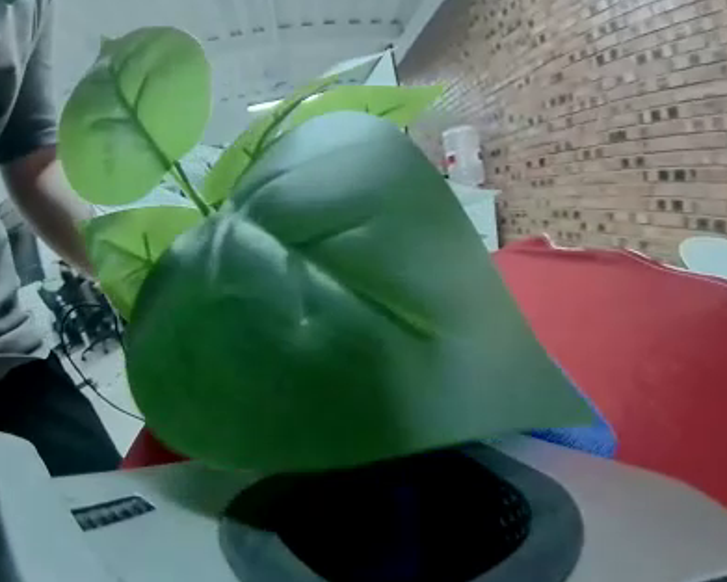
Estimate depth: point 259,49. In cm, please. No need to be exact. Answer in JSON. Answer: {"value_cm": 266}
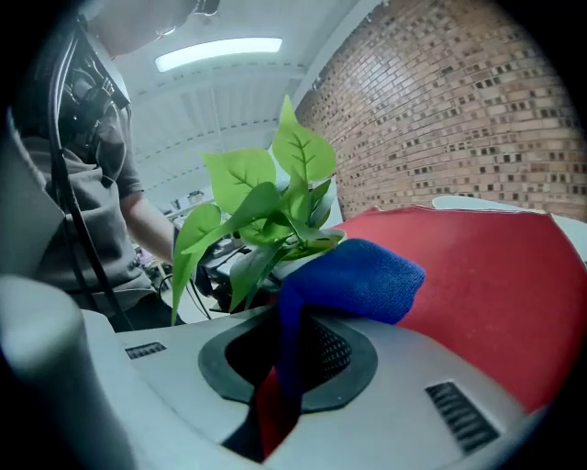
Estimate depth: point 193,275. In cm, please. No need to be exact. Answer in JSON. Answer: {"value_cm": 17}
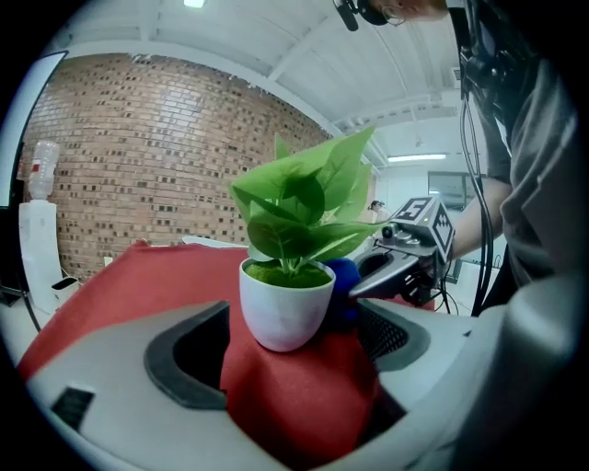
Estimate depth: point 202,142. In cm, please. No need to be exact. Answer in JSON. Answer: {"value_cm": 111}
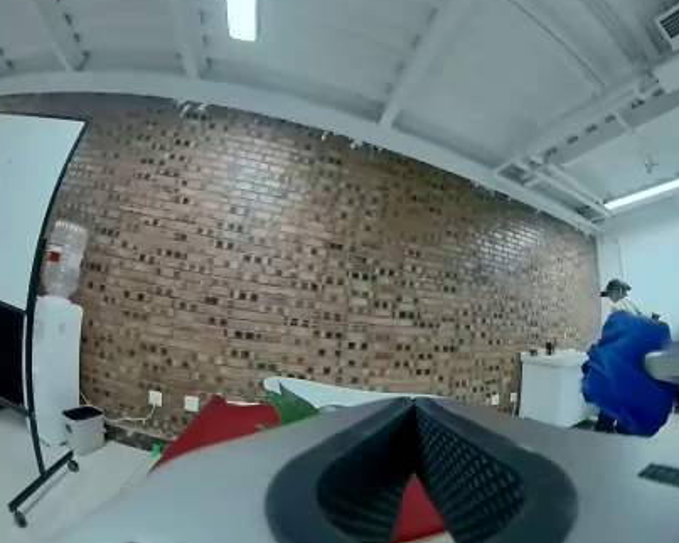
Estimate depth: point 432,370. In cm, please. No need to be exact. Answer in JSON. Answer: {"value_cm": 200}
